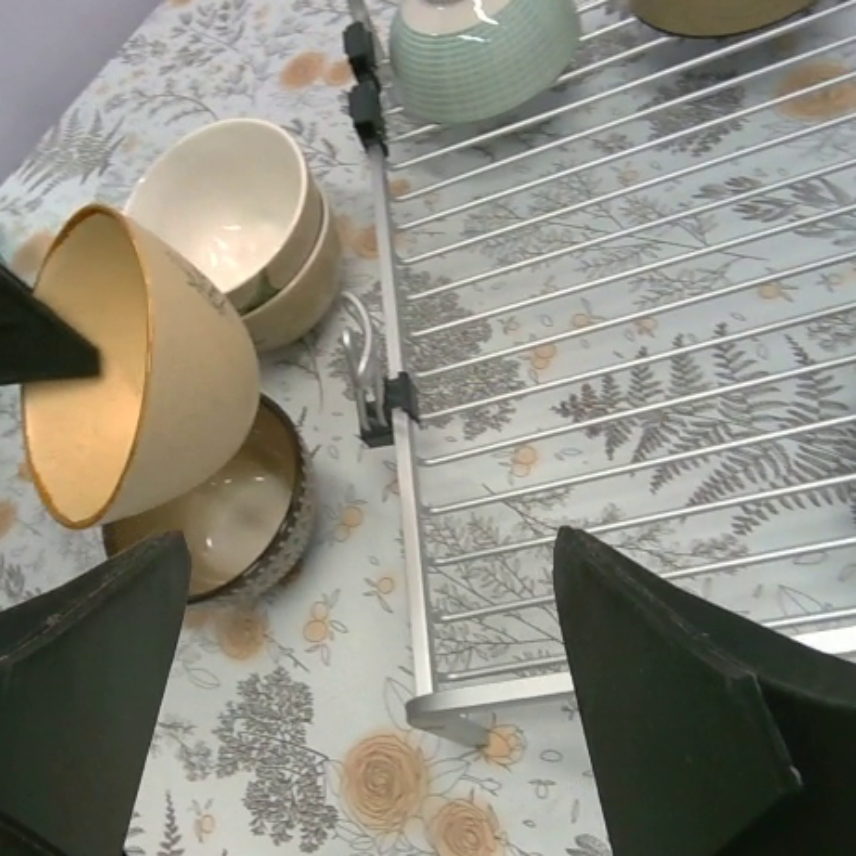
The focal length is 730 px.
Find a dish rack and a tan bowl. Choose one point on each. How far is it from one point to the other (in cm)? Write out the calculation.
Dish rack: at (658, 279), depth ≈ 37.1 cm
Tan bowl: at (158, 398), depth ≈ 22.6 cm
Difference across the image ≈ 22.3 cm
Depth difference = 37.1 - 22.6 = 14.5 cm
Total distance = √(difference across the image² + depth difference²) = √(22.3² + 14.5²) = 26.6 cm
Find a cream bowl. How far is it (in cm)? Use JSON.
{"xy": [233, 195], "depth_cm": 43.5}
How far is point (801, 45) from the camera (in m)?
0.398
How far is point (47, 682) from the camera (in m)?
0.087
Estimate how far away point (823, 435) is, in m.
0.310
